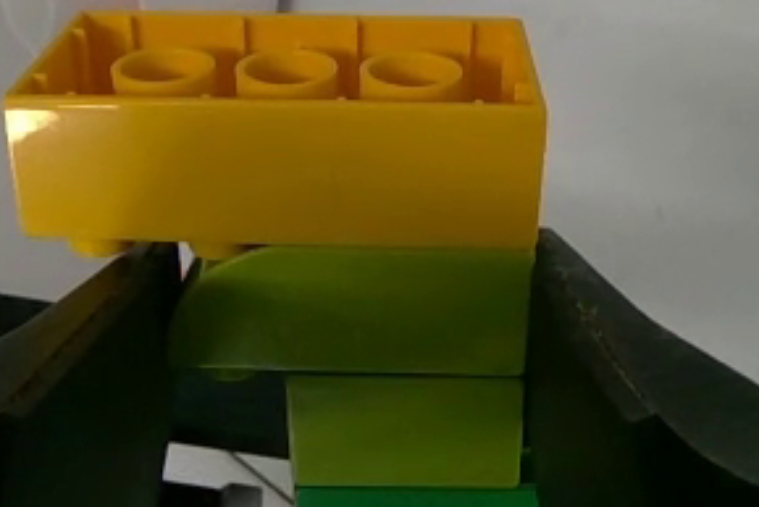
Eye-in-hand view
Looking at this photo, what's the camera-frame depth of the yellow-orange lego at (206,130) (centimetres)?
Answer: 12.0 centimetres.
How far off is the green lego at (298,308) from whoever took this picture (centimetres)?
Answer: 13.2 centimetres.
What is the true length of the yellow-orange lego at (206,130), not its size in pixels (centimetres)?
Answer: 6.2 centimetres.
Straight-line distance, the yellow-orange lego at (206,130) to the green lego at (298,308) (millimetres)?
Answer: 27 millimetres.
